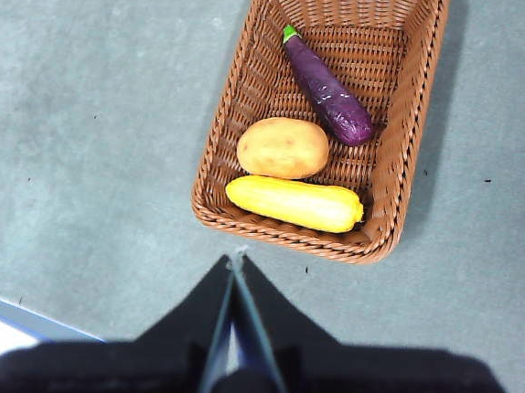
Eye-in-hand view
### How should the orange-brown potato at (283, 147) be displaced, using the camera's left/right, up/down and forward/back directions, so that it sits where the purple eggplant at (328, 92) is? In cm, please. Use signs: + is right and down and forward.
+4.6, -5.5, +2.1

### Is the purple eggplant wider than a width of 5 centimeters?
no

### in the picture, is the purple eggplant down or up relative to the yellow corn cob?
up

